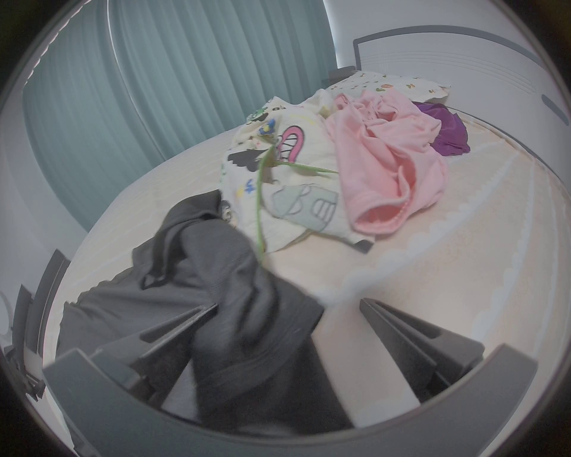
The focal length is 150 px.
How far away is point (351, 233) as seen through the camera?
97mm

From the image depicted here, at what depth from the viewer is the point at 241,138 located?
22.0cm

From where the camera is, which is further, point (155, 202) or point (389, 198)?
point (155, 202)

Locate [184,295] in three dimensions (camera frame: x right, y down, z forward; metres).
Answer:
(-0.077, 0.051, 0.099)

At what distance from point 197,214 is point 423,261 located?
18.6 cm

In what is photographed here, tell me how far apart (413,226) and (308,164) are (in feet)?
0.33

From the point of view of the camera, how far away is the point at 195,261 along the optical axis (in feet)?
0.35

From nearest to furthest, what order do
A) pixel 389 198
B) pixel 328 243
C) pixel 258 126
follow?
1. pixel 389 198
2. pixel 328 243
3. pixel 258 126

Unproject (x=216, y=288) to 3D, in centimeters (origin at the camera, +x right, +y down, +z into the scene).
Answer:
(-4.5, 3.9, 9.2)

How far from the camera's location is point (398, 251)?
9.7 cm

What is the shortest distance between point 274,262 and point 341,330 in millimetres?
65

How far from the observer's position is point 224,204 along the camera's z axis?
152 mm

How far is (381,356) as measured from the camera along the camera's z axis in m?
0.06

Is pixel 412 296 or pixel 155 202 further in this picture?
pixel 155 202

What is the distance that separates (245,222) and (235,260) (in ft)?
0.12

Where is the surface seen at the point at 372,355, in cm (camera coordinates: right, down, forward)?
(4.6, 6.7, 6.1)

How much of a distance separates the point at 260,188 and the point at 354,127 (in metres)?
0.10

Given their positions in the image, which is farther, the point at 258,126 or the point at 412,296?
the point at 258,126

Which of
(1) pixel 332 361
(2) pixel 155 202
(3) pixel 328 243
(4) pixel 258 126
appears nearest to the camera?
(1) pixel 332 361

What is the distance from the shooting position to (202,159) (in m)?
0.43

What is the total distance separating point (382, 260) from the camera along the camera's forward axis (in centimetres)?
9.6

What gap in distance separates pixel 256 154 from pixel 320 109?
3.77 inches

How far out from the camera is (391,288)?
0.268 feet
